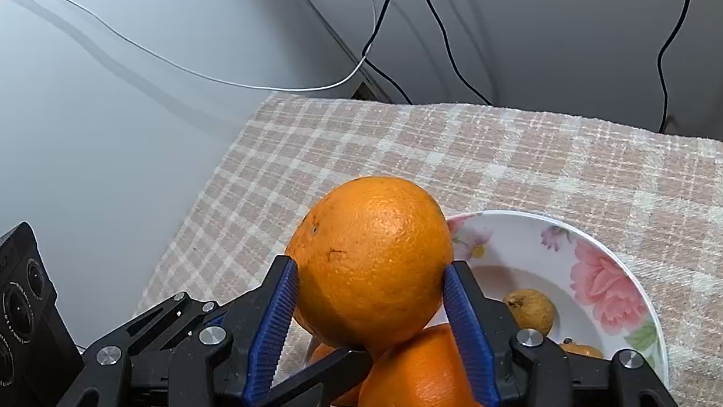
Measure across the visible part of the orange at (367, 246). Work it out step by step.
True span ≈ 6.0 cm
Edge pixels: (358, 178), (383, 350)
Apparent span = √((383 - 358)² + (350 - 178)²) = 174 px
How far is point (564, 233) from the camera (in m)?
0.139
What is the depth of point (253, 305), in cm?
9.0
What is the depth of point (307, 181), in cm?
31.6
